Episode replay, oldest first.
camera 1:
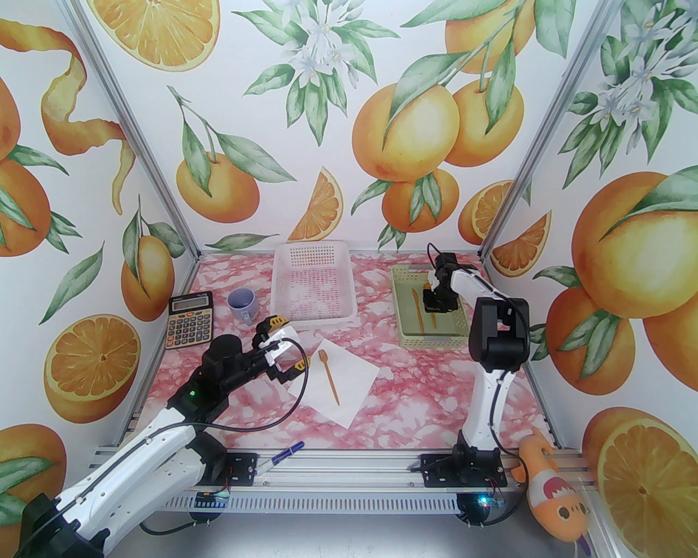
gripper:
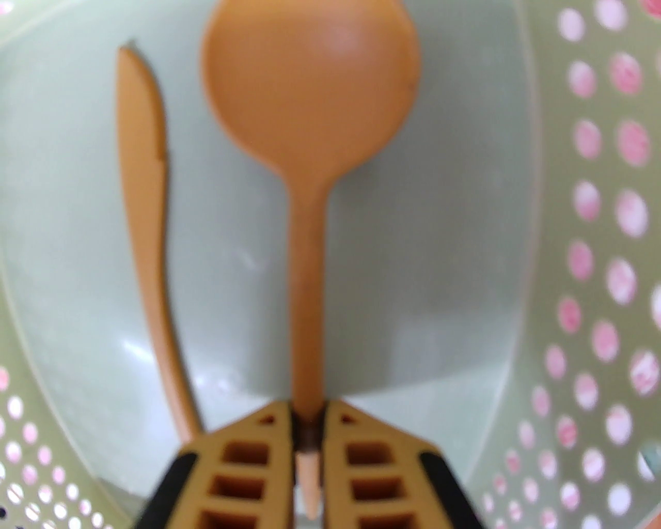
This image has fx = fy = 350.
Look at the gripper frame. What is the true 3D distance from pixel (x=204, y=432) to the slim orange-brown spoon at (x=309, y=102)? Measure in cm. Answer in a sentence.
The straight-line distance between pixel (x=204, y=432) and the slim orange-brown spoon at (x=309, y=102) is 10.8 centimetres.
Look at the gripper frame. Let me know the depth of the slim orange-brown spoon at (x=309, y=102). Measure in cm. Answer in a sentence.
The camera sees the slim orange-brown spoon at (x=309, y=102) at a depth of 6.2 centimetres.
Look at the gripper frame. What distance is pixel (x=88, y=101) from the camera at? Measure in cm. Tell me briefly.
Pixel (x=88, y=101) lies at roughly 7.6 centimetres from the camera.
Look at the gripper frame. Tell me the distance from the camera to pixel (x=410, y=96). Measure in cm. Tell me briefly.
The camera sees pixel (x=410, y=96) at a depth of 6.2 centimetres.
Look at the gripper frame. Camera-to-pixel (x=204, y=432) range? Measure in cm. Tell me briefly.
The depth of pixel (x=204, y=432) is 10.4 centimetres.
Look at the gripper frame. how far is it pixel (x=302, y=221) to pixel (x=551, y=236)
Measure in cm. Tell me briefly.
The distance of pixel (x=302, y=221) from pixel (x=551, y=236) is about 6.8 centimetres.
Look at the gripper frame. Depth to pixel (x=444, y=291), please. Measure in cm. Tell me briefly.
By my estimate, pixel (x=444, y=291) is 8.9 centimetres from the camera.
